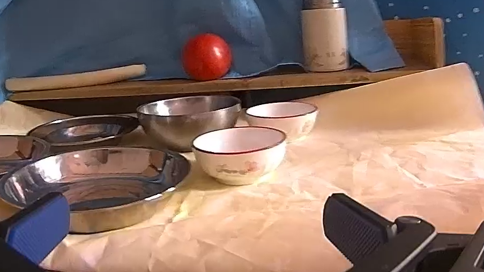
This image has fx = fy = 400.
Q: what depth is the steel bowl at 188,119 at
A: 44 cm
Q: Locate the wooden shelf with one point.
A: 245,80
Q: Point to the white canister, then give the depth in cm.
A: 323,34, 54 cm
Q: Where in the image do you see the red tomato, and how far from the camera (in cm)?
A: 207,57, 56 cm
